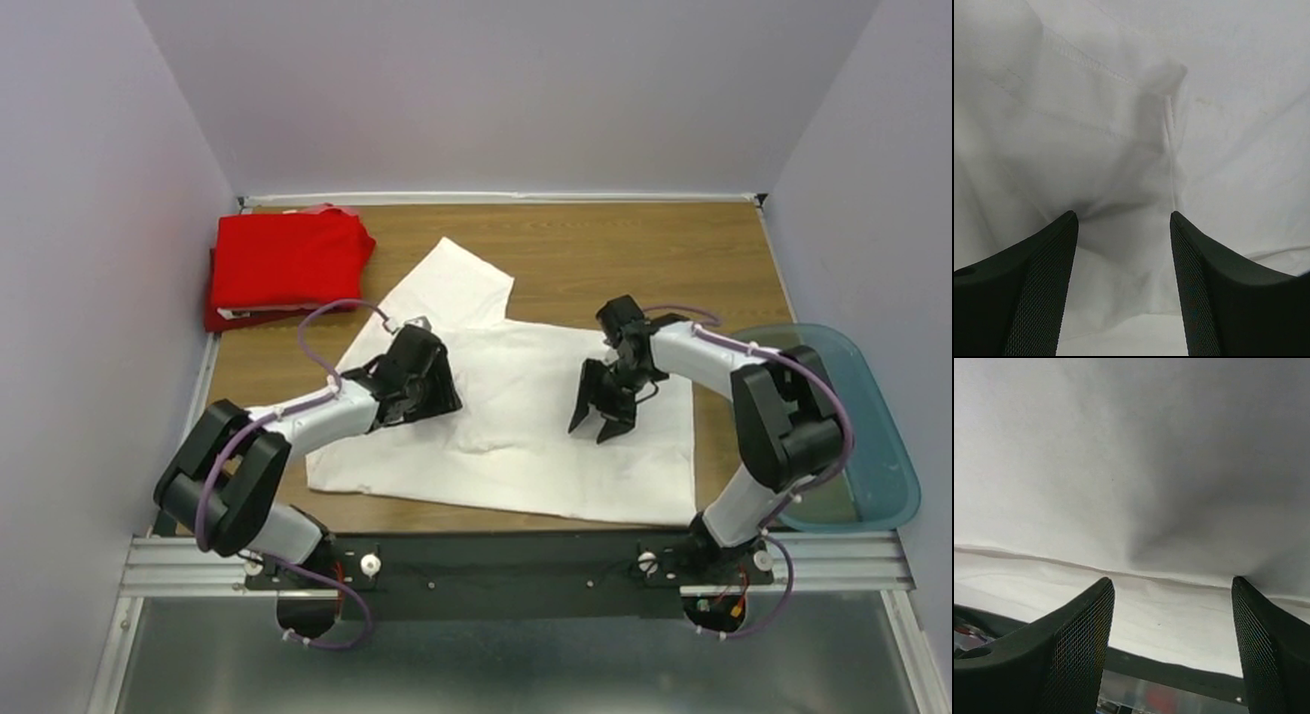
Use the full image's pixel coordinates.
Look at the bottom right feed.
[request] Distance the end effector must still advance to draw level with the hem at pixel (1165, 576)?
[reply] 1.0 cm
